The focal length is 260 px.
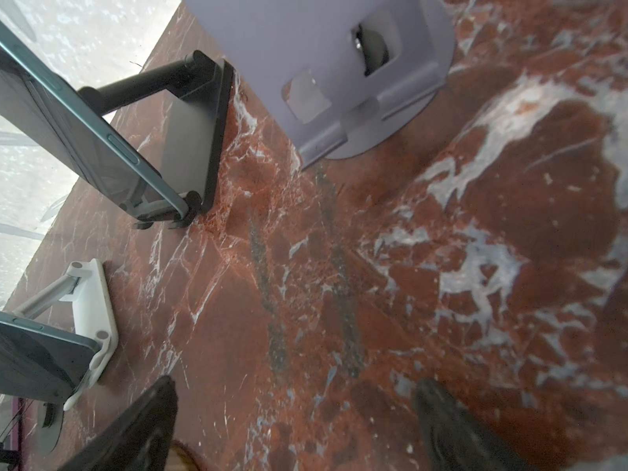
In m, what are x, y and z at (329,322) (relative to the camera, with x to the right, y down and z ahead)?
(0.007, 0.038, 0.125)

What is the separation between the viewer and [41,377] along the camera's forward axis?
194 millimetres

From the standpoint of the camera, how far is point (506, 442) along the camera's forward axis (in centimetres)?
8.7

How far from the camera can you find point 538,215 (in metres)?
0.094

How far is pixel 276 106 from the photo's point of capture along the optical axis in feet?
0.345

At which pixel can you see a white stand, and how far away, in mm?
(88, 310), 247 mm

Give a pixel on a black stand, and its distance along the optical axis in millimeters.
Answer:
(194, 130), 205 millimeters

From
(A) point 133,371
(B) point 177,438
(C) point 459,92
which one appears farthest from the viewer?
(A) point 133,371

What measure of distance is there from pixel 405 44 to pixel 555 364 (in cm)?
10.4

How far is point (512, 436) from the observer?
0.087 meters

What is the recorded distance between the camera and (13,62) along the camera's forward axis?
0.101 metres

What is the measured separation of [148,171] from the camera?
0.144m

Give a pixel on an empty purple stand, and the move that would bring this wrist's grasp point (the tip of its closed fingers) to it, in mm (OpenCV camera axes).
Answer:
(332, 61), offset (15, -108, 1)

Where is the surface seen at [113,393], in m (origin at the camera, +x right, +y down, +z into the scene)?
(-0.173, 0.127, 0.214)

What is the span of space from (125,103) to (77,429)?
0.289 meters

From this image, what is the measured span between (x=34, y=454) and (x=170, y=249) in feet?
1.061

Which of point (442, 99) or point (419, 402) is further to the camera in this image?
point (442, 99)

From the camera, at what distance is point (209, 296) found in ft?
0.564

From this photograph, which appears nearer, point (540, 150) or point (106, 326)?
point (540, 150)

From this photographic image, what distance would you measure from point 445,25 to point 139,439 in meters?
0.182
